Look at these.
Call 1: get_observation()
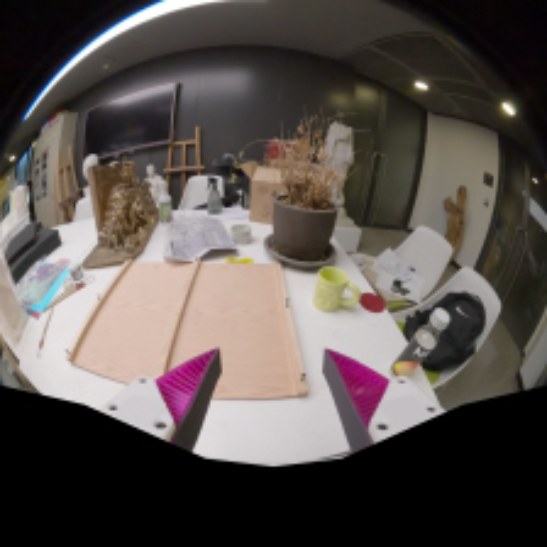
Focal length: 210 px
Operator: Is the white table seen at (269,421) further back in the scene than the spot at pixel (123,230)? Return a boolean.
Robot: False
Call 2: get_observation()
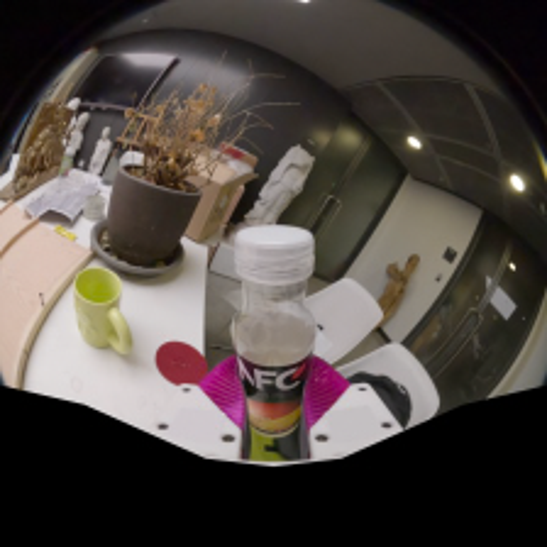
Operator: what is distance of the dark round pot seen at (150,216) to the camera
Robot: 14.0 inches
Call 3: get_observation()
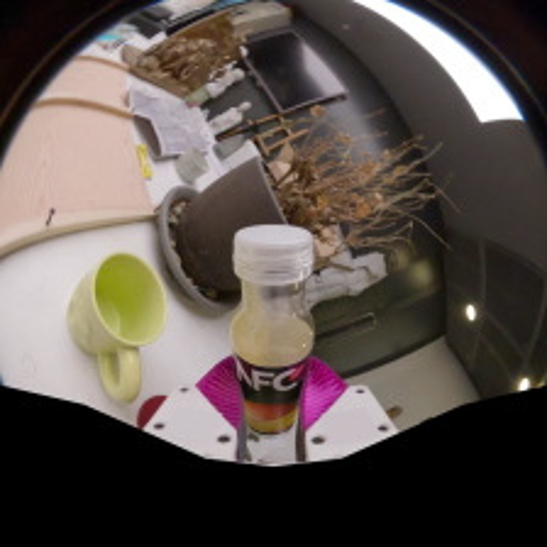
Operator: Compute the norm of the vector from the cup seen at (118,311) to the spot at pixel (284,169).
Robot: 25.1 inches
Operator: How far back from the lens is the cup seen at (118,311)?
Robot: 7.2 inches
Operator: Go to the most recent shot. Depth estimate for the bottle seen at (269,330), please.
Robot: 3.7 inches
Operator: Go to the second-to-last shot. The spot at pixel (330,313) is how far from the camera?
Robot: 45.0 inches
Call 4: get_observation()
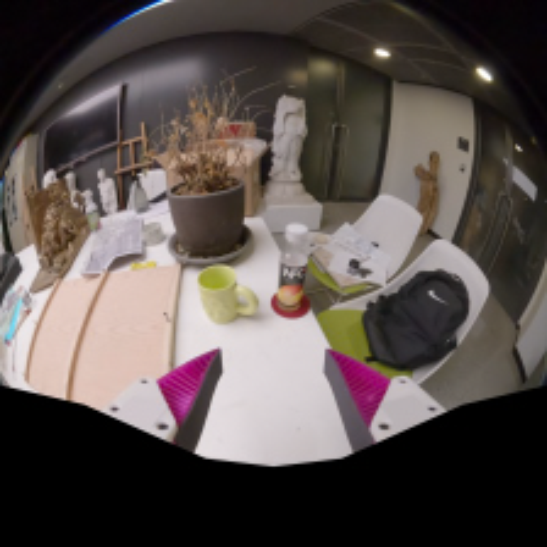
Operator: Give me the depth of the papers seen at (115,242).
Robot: 25.9 inches
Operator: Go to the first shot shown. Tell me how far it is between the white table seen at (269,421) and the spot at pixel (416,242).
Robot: 57.1 inches
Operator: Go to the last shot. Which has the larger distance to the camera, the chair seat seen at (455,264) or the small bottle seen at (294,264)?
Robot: The chair seat
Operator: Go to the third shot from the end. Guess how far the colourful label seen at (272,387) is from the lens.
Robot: 4.1 inches
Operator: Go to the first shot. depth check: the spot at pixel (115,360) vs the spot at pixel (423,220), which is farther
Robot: The spot at pixel (423,220)
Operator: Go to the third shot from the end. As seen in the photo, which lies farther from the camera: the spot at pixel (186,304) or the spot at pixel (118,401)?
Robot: The spot at pixel (186,304)
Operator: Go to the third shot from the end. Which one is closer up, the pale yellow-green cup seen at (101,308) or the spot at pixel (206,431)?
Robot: The spot at pixel (206,431)
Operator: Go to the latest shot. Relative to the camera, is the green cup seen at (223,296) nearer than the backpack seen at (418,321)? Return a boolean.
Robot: True
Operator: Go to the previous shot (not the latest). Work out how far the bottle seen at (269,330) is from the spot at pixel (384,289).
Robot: 120.7 inches
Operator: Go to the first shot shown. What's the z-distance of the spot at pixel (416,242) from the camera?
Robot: 49.1 inches
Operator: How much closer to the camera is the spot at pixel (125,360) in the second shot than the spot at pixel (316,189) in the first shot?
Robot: 16.3 inches
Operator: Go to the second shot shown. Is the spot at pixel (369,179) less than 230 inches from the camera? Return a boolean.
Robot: True
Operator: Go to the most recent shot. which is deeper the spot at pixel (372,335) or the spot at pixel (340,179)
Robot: The spot at pixel (340,179)
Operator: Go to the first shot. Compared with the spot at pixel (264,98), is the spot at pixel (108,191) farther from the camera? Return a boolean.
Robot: False
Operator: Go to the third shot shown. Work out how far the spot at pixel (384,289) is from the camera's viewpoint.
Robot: 107.5 inches
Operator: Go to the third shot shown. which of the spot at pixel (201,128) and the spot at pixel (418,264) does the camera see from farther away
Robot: The spot at pixel (418,264)
